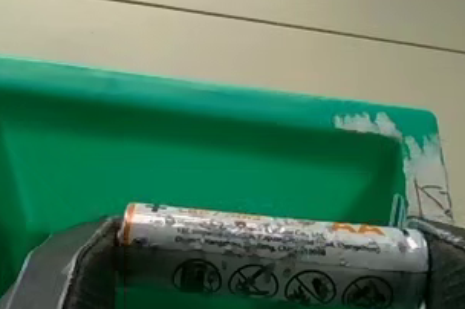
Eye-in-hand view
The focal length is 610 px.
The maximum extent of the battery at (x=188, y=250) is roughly 4.8 centimetres.
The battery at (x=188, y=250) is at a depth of 9.6 centimetres.
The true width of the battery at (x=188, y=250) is 1.3 centimetres.
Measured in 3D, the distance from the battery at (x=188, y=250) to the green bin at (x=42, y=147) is 7.1 centimetres.
